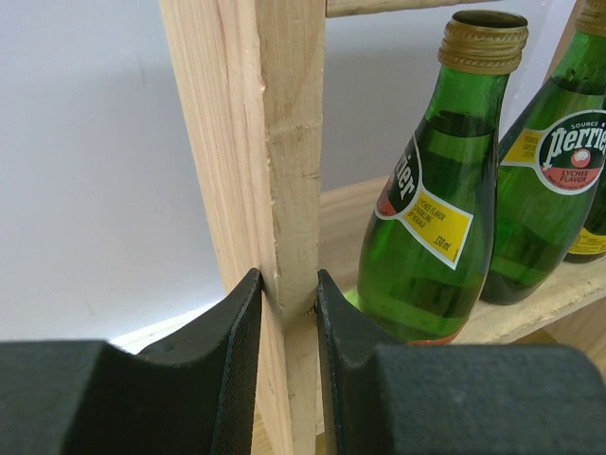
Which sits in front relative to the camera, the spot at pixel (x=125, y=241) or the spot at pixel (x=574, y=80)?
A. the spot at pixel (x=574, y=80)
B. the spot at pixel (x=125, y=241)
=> A
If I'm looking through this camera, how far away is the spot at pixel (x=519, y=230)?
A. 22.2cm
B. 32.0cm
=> A
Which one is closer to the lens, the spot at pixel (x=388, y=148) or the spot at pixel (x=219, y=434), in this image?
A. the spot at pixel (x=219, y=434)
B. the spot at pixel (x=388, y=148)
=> A
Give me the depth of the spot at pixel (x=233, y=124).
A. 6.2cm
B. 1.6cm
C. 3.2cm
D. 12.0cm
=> D
